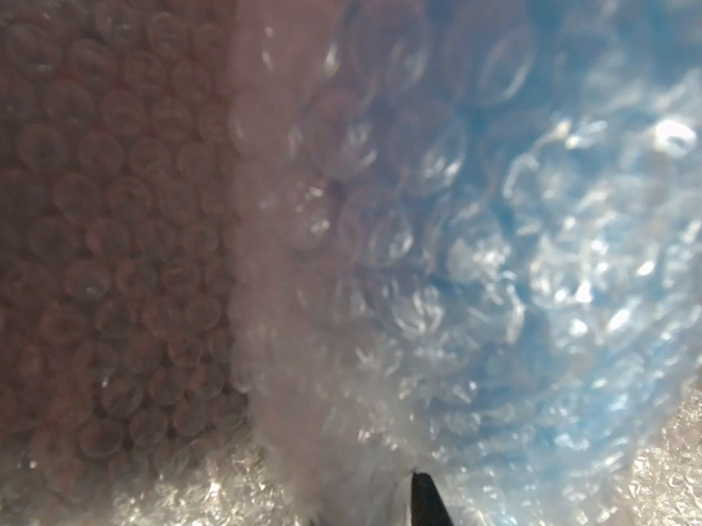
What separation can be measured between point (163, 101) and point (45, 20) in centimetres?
2.4

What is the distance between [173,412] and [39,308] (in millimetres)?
40

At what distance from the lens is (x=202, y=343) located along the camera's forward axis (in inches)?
4.27

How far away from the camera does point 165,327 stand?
104mm

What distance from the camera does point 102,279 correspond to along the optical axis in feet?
0.317

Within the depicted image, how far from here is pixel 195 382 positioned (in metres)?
0.109

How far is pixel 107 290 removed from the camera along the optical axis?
0.320 feet

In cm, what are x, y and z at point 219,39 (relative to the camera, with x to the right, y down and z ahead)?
(-3.2, -5.1, 9.8)

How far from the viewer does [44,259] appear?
9.2 cm

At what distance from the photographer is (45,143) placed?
89 mm

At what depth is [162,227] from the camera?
10.0 cm

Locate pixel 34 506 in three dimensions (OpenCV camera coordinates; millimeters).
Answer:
(-77, 56, 97)

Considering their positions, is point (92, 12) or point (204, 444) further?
point (204, 444)

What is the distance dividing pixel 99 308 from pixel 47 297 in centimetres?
1.0

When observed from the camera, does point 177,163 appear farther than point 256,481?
No

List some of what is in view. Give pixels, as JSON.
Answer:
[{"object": "bubble wrap", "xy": [287, 294]}]
